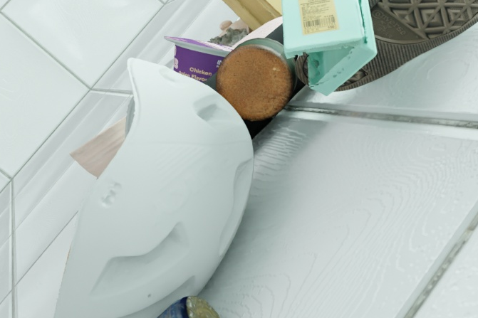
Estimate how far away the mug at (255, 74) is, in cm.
71.3
